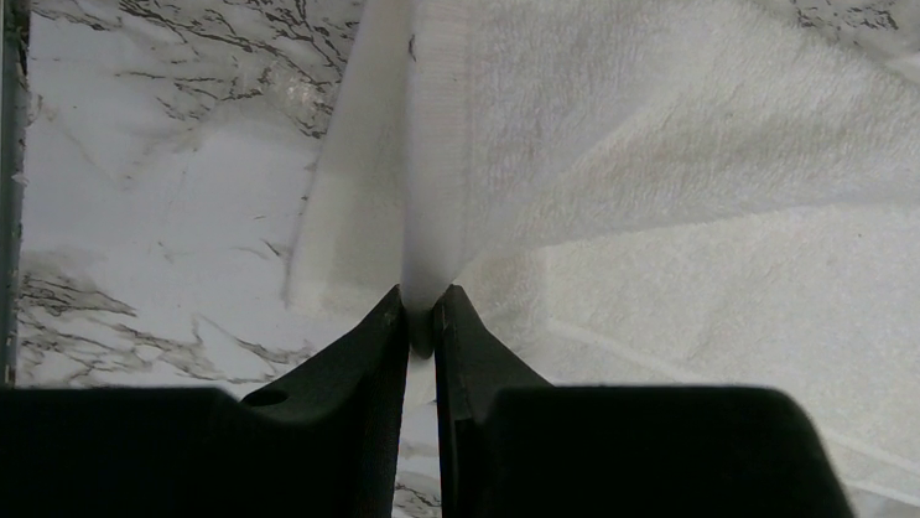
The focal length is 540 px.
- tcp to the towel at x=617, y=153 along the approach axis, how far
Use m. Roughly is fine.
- Roughly 0.04 meters
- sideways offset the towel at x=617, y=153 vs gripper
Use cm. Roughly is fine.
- Right by 6 centimeters
